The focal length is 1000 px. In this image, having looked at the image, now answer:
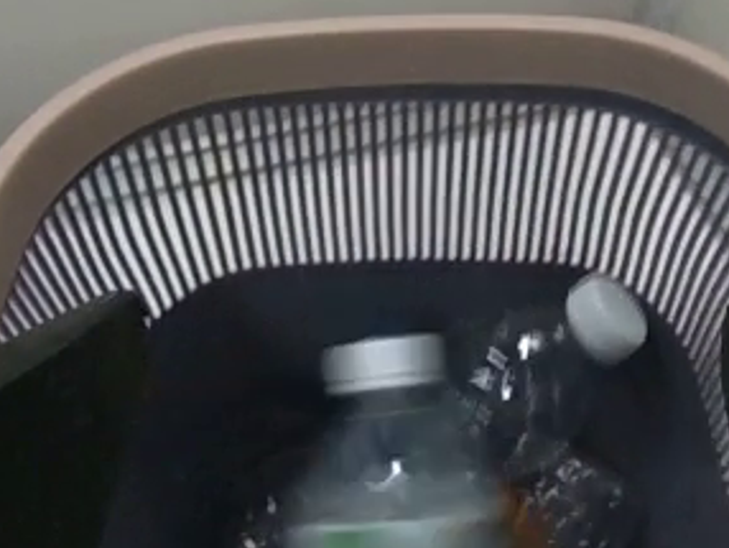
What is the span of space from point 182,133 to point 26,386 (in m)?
0.23

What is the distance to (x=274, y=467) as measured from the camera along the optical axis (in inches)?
18.69

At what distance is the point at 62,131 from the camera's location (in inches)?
12.18

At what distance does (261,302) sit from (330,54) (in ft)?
0.38

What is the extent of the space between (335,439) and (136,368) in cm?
29.8

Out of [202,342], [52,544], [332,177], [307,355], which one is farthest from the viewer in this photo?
[307,355]

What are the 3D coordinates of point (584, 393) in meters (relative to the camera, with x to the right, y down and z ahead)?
(0.088, 0.048, 0.399)

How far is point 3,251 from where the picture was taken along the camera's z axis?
0.956ft

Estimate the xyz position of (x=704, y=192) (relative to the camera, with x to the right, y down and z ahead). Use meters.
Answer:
(0.112, -0.027, 0.320)

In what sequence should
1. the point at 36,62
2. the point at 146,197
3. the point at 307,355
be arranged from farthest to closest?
the point at 36,62, the point at 307,355, the point at 146,197

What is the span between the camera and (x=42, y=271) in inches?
12.13

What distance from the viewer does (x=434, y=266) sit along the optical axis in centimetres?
40.3

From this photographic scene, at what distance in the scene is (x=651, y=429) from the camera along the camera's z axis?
0.39 metres

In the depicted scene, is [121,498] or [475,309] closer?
[121,498]

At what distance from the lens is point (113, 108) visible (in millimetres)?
318

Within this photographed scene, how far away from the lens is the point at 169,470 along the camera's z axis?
16.38 inches

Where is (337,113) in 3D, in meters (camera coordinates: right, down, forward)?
(-0.009, -0.056, 0.345)

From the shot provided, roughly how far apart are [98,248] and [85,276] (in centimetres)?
1.0

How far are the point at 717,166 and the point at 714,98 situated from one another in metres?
0.02

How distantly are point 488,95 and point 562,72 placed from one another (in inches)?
1.08

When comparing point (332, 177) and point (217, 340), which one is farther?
point (217, 340)

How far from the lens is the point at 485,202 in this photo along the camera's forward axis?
37.7 centimetres

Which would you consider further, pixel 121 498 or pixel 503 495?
pixel 503 495
